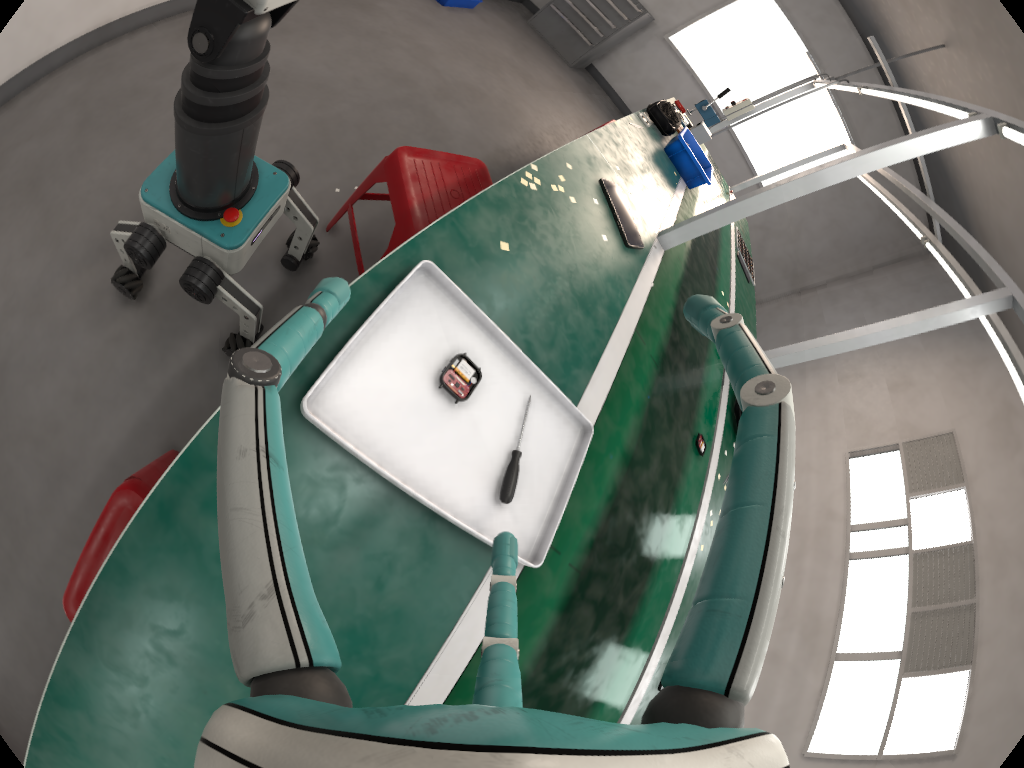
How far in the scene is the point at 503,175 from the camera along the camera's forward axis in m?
1.655

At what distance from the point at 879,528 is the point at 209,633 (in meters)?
2.922

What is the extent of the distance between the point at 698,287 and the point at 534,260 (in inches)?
27.49

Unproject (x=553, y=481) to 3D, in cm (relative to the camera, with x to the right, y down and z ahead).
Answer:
(5.0, 11.9, 44.3)

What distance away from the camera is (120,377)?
58.4 centimetres

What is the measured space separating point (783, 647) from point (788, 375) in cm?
241.4

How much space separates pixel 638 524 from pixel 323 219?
1.231 m

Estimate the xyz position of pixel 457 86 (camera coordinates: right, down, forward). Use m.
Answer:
(-0.299, -1.632, 1.585)

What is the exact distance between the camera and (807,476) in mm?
2091

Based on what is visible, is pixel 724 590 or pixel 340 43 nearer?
pixel 724 590

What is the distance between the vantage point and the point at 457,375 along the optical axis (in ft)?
1.231

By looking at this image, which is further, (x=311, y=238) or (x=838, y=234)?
(x=838, y=234)

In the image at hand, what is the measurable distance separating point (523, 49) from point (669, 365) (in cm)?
306.7

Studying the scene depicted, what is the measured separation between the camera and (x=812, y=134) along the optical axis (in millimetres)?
2222

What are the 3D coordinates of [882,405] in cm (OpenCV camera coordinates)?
(287.6, 16.7, 188.2)

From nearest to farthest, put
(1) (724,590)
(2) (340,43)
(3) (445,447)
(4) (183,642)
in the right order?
1. (1) (724,590)
2. (4) (183,642)
3. (3) (445,447)
4. (2) (340,43)

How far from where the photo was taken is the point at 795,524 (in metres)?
1.922

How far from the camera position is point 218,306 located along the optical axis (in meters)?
0.799

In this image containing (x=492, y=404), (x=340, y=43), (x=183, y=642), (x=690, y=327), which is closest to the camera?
(x=183, y=642)

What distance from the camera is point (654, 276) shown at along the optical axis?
0.757 meters

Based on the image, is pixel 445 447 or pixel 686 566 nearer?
pixel 445 447

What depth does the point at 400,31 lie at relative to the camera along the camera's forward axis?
1392 millimetres

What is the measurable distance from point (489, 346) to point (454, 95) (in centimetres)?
189.0
